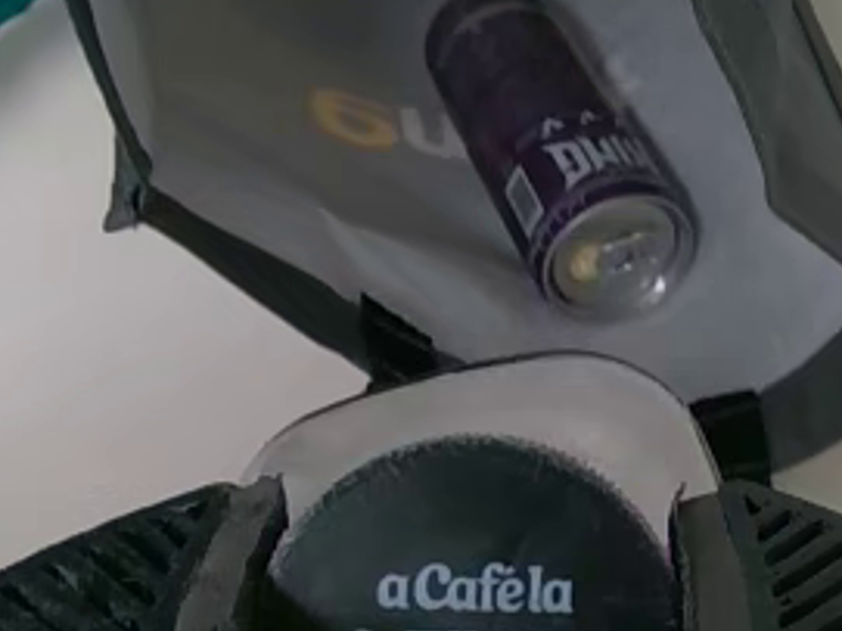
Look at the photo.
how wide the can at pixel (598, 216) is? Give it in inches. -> Maybe 2 inches.
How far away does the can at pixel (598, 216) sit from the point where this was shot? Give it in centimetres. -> Depth: 41 centimetres.
